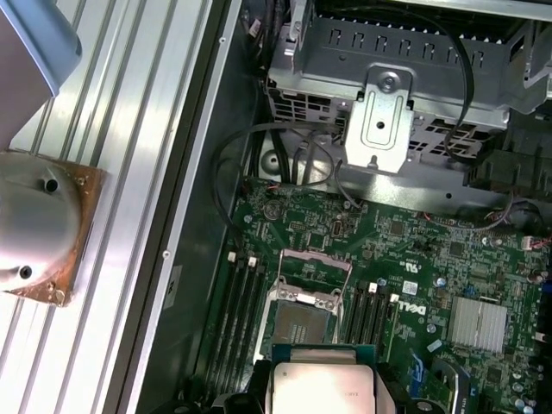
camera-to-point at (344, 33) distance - 28.3 cm
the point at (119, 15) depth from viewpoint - 42.6 cm
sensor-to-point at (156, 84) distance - 40.8 cm
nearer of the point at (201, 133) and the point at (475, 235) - the point at (201, 133)
